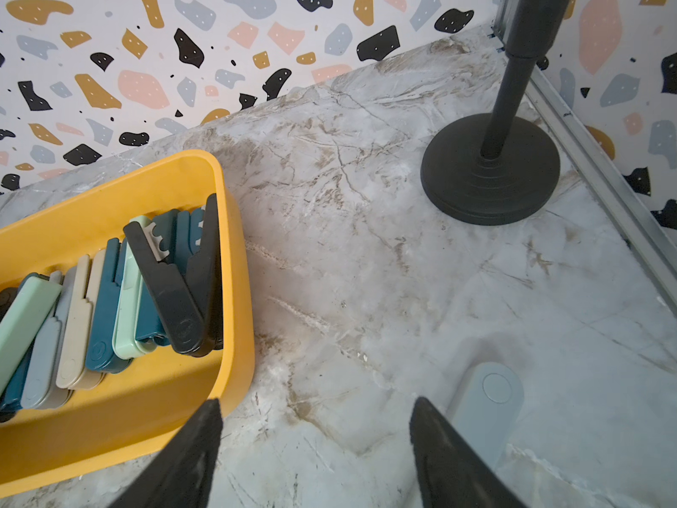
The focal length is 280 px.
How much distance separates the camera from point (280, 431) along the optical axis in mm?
228

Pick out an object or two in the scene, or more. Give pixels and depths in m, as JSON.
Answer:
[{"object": "grey pliers", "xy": [488, 405], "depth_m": 0.189}, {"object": "black stand", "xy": [488, 176], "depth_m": 0.264}]

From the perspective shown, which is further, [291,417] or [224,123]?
[224,123]

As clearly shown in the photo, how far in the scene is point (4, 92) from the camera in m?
0.349

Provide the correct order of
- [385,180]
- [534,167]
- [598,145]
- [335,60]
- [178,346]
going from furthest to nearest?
[335,60], [598,145], [385,180], [534,167], [178,346]

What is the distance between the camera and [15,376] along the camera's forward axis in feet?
0.853

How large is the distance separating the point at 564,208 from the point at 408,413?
208 mm

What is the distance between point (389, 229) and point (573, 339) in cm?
15.8

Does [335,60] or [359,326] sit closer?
[359,326]

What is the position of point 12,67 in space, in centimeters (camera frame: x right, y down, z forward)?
(-41.8, -22.2, 32.8)

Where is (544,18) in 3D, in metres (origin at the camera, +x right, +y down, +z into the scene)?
(0.115, -0.123, 0.168)

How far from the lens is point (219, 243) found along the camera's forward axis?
0.831 ft

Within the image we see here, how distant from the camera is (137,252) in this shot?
0.247 metres

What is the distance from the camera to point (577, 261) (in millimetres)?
240

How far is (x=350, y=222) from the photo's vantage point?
0.294m

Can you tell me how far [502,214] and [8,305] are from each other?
538 mm

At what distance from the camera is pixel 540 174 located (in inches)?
10.18
